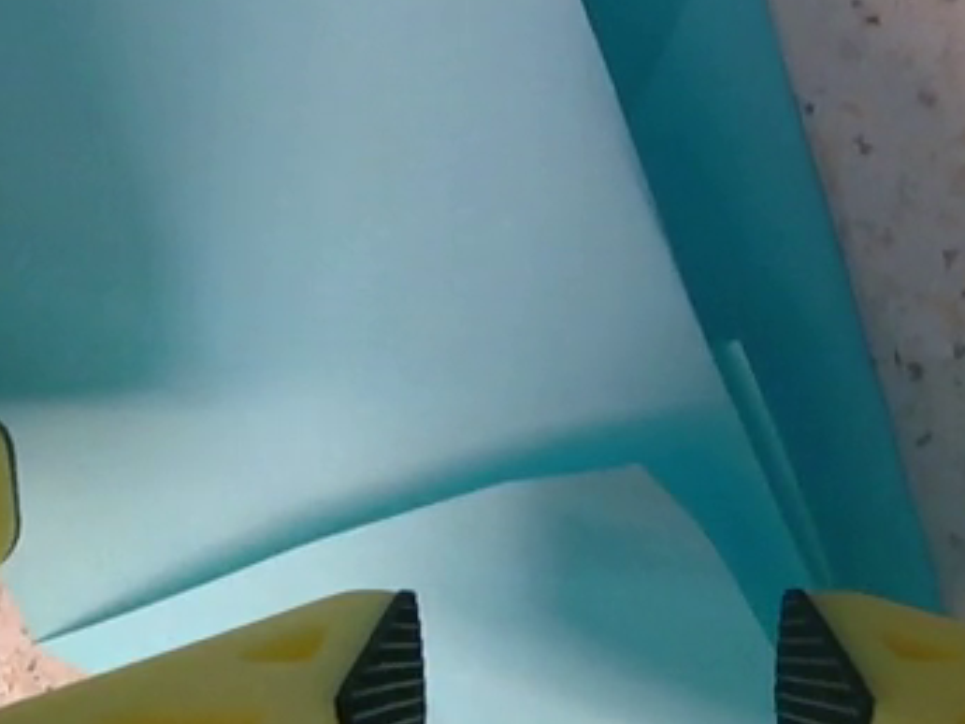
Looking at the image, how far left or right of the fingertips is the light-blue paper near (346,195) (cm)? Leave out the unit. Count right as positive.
-2.6

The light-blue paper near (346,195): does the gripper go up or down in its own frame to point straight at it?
up

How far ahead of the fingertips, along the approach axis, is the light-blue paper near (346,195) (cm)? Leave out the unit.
3.6

